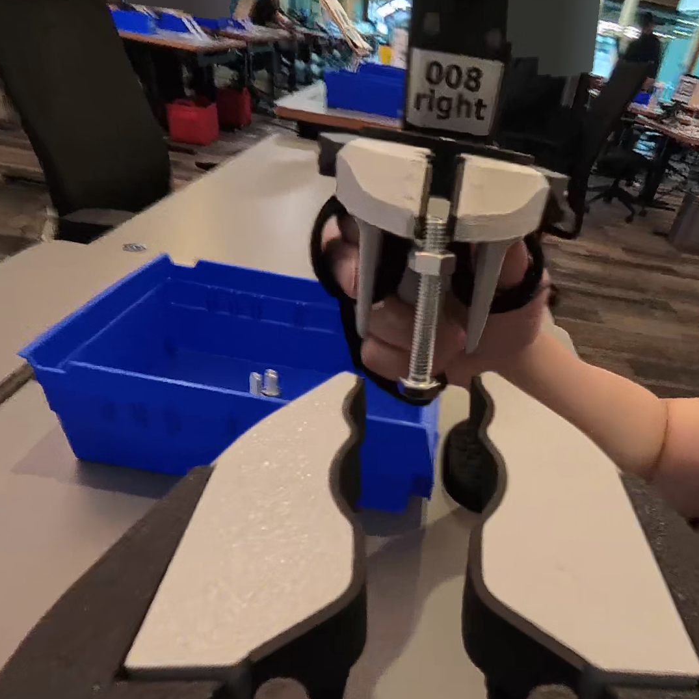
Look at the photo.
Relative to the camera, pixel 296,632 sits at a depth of 0.06m.
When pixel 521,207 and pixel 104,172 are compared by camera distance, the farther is pixel 104,172.
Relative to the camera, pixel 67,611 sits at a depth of 0.07m.
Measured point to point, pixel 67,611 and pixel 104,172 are 1.49m apart.
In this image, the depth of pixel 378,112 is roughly 1.99m.
